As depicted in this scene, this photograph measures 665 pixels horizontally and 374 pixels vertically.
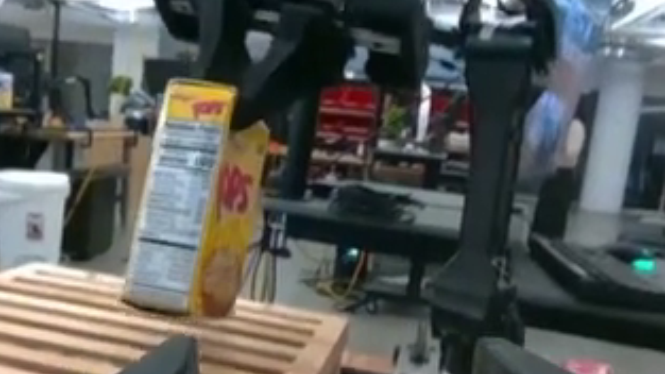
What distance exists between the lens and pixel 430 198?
144.0cm

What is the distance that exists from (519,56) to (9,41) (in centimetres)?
414.8

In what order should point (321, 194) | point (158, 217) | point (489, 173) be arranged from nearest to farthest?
point (158, 217) < point (489, 173) < point (321, 194)

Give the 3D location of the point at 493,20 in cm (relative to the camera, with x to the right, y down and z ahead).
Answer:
(14.7, -15.2, 66.5)

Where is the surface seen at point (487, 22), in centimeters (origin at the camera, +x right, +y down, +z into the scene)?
(14.2, -15.1, 66.9)

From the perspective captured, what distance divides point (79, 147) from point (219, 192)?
4748 millimetres

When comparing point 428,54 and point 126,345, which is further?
point 428,54

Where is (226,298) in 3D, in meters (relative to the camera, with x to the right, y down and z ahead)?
(-0.063, 0.066, 0.402)

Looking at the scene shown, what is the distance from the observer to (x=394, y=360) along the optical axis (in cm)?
85.3

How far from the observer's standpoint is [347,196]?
1.28 m

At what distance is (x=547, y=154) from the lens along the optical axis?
1359mm

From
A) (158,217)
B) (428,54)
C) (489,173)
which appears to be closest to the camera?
(158,217)

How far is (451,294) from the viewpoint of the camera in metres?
0.69

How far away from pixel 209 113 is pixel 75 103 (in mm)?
4981

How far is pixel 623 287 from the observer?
43.10 inches

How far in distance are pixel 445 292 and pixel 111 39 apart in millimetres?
5253

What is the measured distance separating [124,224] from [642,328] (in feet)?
15.45

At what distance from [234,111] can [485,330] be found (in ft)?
1.36

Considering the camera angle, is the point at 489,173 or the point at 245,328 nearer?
the point at 245,328

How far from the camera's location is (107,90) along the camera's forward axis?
5.47 meters

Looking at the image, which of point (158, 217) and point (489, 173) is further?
point (489, 173)

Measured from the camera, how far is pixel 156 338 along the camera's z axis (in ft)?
1.27

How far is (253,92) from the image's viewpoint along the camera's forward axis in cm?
37.8
